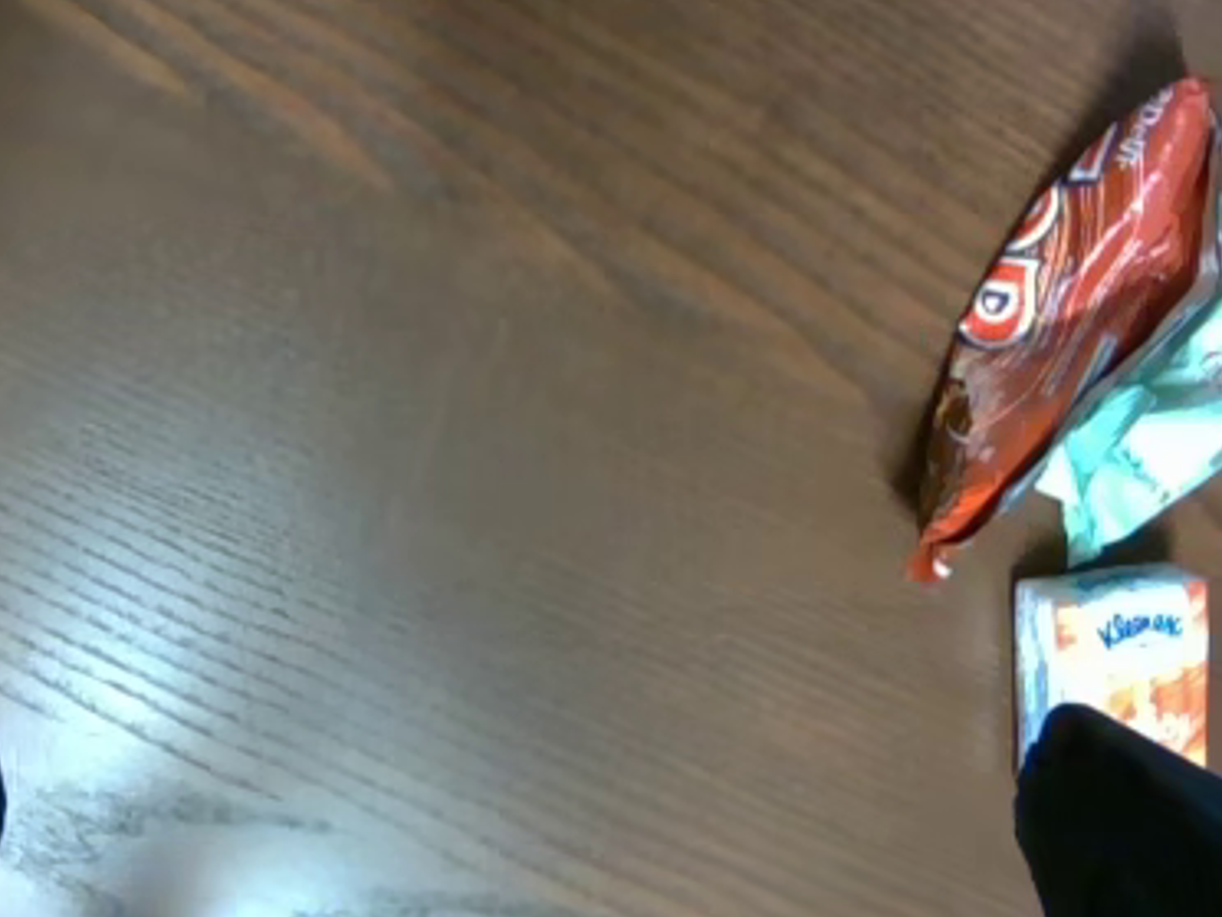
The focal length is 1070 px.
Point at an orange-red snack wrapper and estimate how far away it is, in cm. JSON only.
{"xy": [1108, 264], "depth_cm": 31.1}
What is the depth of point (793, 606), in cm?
33.7
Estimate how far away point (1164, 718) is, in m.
0.32
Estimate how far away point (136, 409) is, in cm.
30.8
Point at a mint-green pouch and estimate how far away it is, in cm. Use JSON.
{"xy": [1174, 415], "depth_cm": 30.1}
